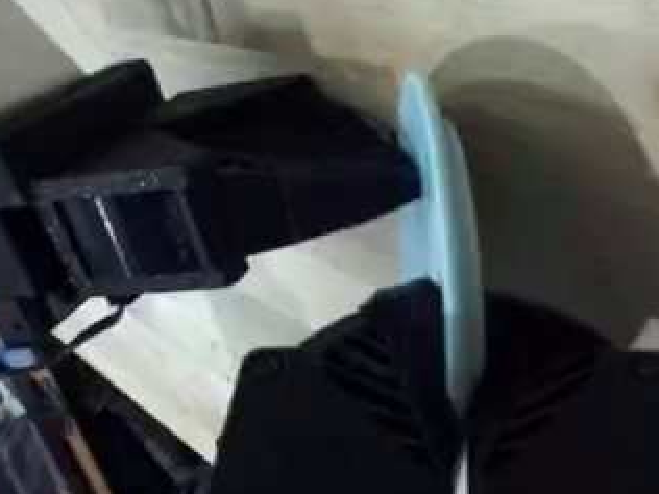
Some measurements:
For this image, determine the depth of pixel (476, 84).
approx. 21.2 centimetres

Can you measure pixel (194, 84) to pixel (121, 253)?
approx. 13.7 centimetres

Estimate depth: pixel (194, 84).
approx. 34.4 centimetres

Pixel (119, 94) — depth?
approx. 26.7 centimetres

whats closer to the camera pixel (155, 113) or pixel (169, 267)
pixel (169, 267)

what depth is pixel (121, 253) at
approx. 22.7 centimetres

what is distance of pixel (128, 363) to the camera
approx. 68.6 centimetres

